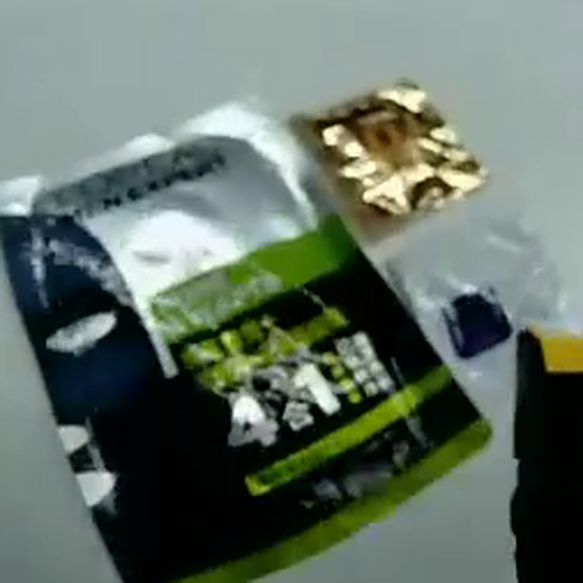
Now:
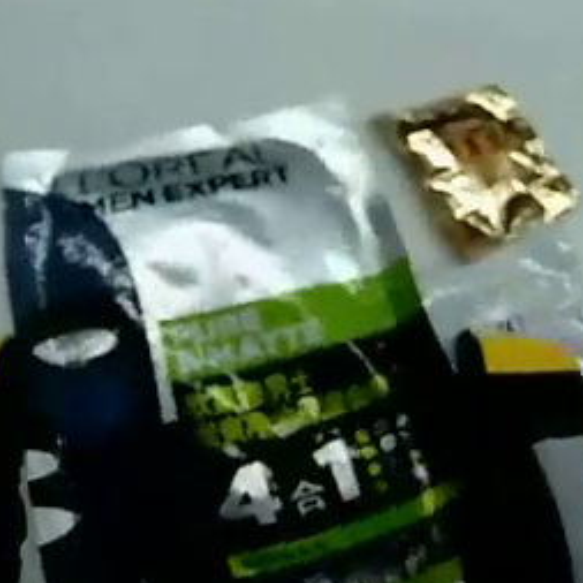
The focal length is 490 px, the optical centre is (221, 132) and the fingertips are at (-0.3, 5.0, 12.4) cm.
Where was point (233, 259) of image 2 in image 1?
[195, 236]
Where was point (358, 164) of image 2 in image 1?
[286, 149]
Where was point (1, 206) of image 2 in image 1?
out of view
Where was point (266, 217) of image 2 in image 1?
[213, 200]
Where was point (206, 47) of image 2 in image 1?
[152, 61]
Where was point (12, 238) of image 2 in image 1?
[9, 255]
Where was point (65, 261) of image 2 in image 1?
[58, 264]
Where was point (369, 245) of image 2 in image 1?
[306, 208]
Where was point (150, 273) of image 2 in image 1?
[131, 261]
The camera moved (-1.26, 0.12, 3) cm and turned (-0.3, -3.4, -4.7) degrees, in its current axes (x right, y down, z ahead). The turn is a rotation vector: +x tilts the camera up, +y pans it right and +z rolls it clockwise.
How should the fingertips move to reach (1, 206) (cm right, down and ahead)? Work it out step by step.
Match in image 1: out of view, so can't triangulate
Depth by eye ≈ 15.0 cm
Right of the camera ≈ -7.3 cm
Down from the camera ≈ 2.5 cm
Offset = (right, down, depth) - fingertips = (-7.3, 2.5, 15.0) - (-0.3, 5.0, 12.4) = (-7.0, -2.5, 2.6) cm
Would the fingertips close on that exact spot? no
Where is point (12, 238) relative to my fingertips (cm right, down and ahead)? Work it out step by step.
Match in image 1: (9, 255)
Lens distortion: too large to triangulate
Depth by eye ≈ 14.0 cm
Right of the camera ≈ -6.5 cm
Down from the camera ≈ 3.3 cm
Offset = (right, down, depth) - fingertips = (-6.5, 3.3, 14.0) - (-0.3, 5.0, 12.4) = (-6.2, -1.7, 1.6) cm
Would the fingertips close on that exact spot? no
